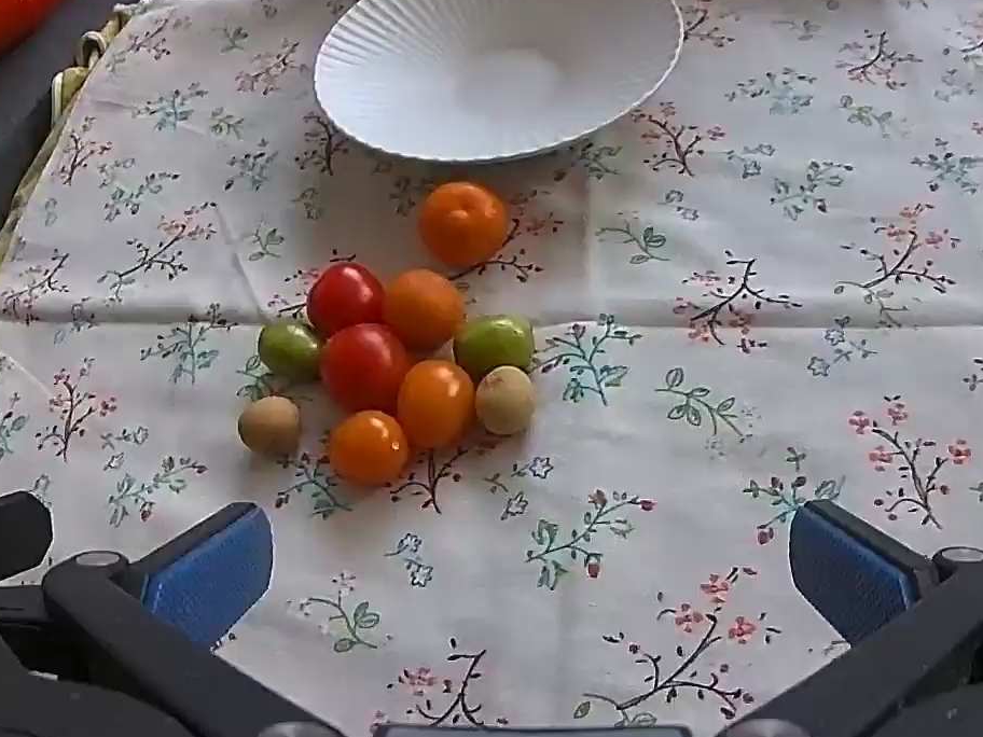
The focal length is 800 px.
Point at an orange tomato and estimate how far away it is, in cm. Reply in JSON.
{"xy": [438, 394], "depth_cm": 32.4}
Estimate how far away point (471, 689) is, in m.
0.269
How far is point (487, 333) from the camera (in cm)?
34.0
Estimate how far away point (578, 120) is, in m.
0.411
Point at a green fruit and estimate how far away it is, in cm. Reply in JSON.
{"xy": [497, 341], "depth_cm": 33.9}
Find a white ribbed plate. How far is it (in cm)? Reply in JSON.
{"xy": [485, 54], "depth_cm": 48.4}
